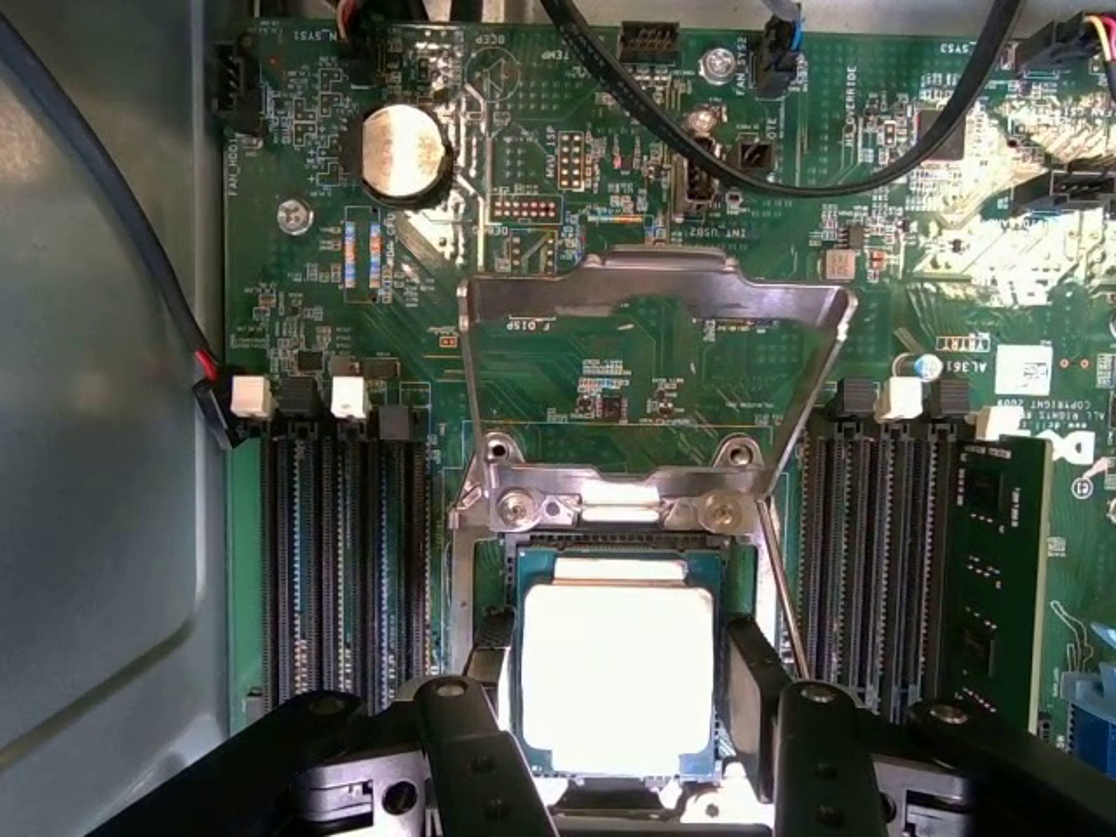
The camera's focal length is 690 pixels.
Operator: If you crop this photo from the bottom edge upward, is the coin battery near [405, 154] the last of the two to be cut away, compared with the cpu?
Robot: yes
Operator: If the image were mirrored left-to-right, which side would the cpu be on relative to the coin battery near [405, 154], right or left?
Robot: left
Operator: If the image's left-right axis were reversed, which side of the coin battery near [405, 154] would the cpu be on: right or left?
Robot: left
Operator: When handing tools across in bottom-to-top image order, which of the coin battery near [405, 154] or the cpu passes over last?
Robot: the coin battery
